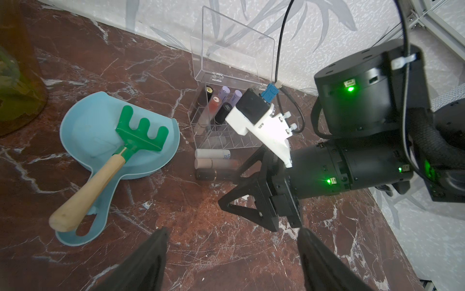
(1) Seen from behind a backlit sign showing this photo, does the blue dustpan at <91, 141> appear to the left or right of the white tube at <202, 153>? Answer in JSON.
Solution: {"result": "right"}
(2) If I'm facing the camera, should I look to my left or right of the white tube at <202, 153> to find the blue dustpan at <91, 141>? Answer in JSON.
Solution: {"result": "right"}
